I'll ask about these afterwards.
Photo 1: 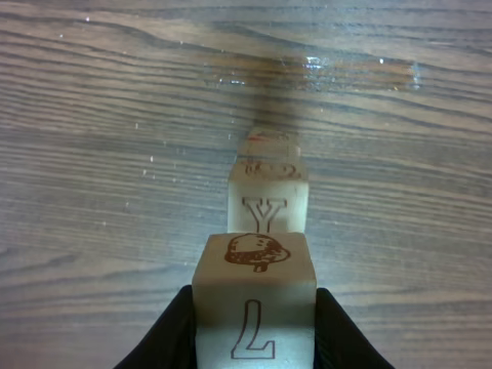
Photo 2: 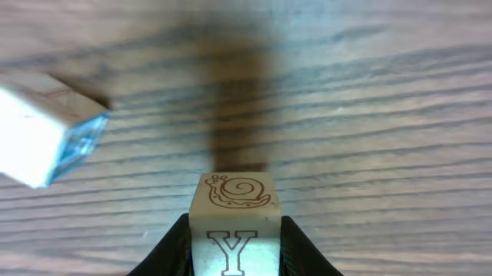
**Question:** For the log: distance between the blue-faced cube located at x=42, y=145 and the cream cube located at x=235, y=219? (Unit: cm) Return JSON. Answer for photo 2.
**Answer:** {"estimate_cm": 7.1}

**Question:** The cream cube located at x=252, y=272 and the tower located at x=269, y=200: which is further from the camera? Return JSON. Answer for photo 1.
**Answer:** {"estimate": "tower"}

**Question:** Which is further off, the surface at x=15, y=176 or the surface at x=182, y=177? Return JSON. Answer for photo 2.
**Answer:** {"estimate": "surface at x=182, y=177"}

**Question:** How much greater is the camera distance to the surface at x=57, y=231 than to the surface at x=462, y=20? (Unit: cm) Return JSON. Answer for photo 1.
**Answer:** {"estimate_cm": 7.3}

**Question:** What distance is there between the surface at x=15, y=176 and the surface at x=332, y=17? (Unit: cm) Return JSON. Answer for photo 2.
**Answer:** {"estimate_cm": 13.6}

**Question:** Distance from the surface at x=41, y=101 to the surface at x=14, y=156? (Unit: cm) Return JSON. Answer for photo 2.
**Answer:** {"estimate_cm": 2.2}

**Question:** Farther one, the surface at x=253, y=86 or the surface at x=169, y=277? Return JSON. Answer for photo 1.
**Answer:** {"estimate": "surface at x=169, y=277"}

